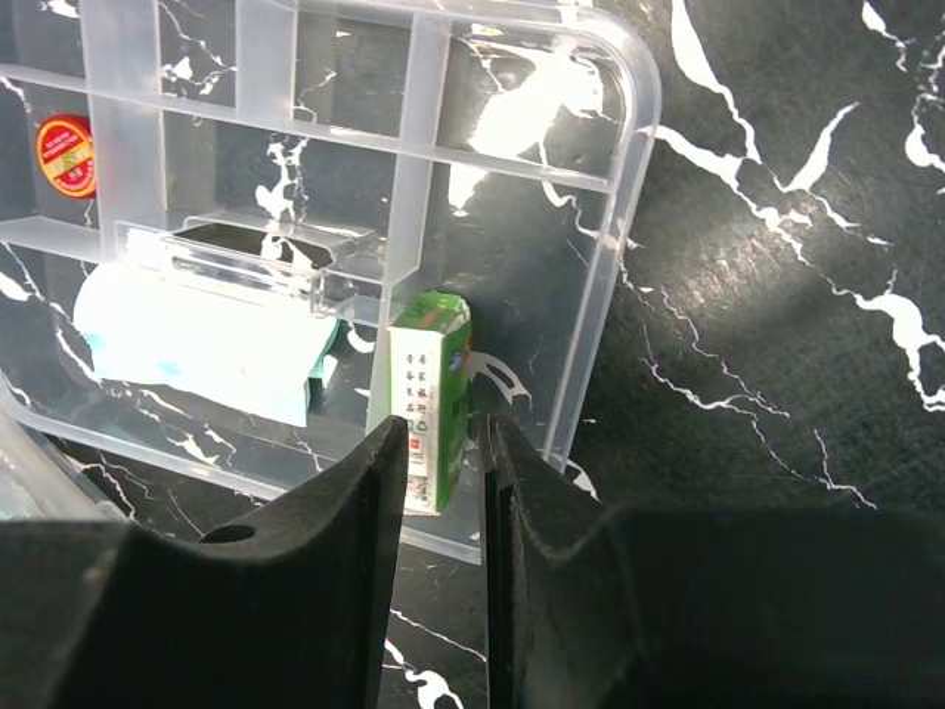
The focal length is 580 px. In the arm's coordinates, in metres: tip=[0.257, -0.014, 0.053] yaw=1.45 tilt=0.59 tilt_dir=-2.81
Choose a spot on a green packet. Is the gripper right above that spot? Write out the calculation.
Green packet: pixel (431, 333)
Spot straight below the gripper: (453, 409)
Offset right in the image: about -0.004 m
Offset up in the image: about 0.023 m
Image right, in the arm's axes = (cos(yaw), sin(yaw)) = (cos(1.45), sin(1.45)) = (0.121, 0.993)
Image up, in the arm's axes = (-sin(yaw), cos(yaw)) = (-0.993, 0.121)
Move = offset right * image right + offset up * image up = -0.004 * (0.121, 0.993) + 0.023 * (-0.993, 0.121) = (-0.023, -0.001) m
New position = tip + move = (0.257, -0.014) + (-0.023, -0.001) = (0.234, -0.015) m
Length of the move = sqrt((-0.023)^2 + (-0.001)^2) = 0.023 m
Lined up (within 0.02 m)? 0.023 >= 0.02, so no
